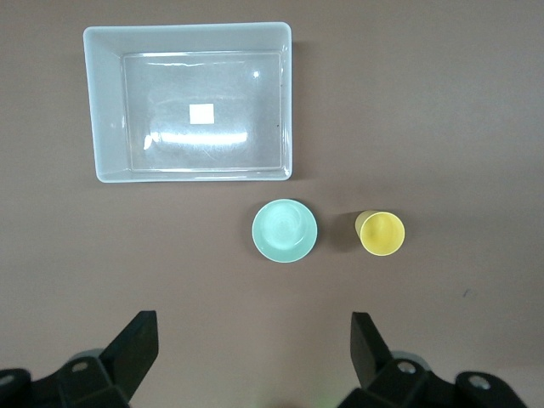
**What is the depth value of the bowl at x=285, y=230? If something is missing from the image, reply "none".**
64.7 cm

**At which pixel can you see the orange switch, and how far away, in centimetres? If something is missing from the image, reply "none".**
none

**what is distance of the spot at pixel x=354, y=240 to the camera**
64.9 cm

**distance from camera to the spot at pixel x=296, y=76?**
60.1 cm

